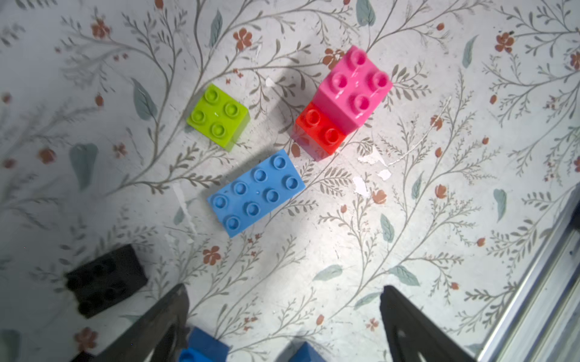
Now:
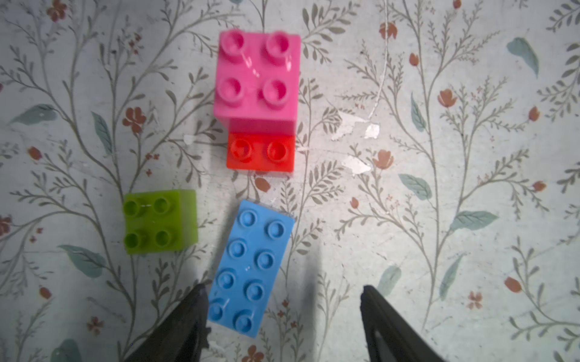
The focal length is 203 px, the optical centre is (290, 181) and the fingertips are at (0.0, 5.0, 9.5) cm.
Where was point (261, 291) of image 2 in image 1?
[256, 212]
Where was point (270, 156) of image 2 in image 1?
[326, 135]
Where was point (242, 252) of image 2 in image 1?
[261, 179]
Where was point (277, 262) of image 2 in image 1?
[278, 203]
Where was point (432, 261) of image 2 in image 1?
[364, 281]
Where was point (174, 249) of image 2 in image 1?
[216, 143]
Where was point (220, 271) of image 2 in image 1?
[239, 180]
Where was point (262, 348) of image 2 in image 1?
[222, 253]
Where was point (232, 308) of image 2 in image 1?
[230, 209]
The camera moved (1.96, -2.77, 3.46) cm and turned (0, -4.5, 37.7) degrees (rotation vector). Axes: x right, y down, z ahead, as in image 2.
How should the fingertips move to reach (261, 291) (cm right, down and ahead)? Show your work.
Same point in image 1: (256, 212)
Lens distortion: small
With the camera's turn undone = (256, 212) rotated by (0, 4.5, -37.7) degrees = (297, 221)
Shift in y = 221 − 291 = -70 px
Pixels from centre = 221 − 181 = 40 px
Depth = (focal length × move down − pixels from centre × move ahead) ÷ shift = (203 × (-2.77) − 40 × 3.46) ÷ (-70) = (-562.31 − 138.4) ÷ (-70) = -700.71 ÷ (-70) = 10.0 cm
Right of the camera ≈ -1.4 cm
Down from the camera ≈ 5.1 cm
From the fingertips = (right, down, depth) − fingertips = (-1.4, 5.1, 10.0) − (0.0, 5.0, 9.5) = (-1.4, 0.1, 0.5) cm
Between the fingers? yes
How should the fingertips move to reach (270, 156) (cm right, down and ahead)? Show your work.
Same point in image 1: (326, 135)
Lens distortion: small
With the camera's turn undone = (326, 135) rotated by (0, 4.5, -37.7) degrees = (305, 117)
Shift in y = 117 − 156 = -39 px
Pixels from centre = 117 − 181 = -64 px
Depth = (focal length × move down − pixels from centre × move ahead) ÷ shift = (203 × (-2.77) − (-64) × 3.46) ÷ (-39) = (-562.31 − (-221.44)) ÷ (-39) = -340.87 ÷ (-39) = 8.7 cm
Right of the camera = (x − centre x) × depth ÷ focal length = (270 − 290) × 8.7 ÷ 203 = -0.9 cm
Down from the camera = (y − centre y) × depth ÷ focal length = (156 − 181) × 8.7 ÷ 203 = -1.1 cm
From the fingertips = (right, down, depth) − fingertips = (-0.9, -1.1, 8.7) − (0.0, 5.0, 9.5) = (-0.9, -6.1, -0.8) cm
Between the fingers? no
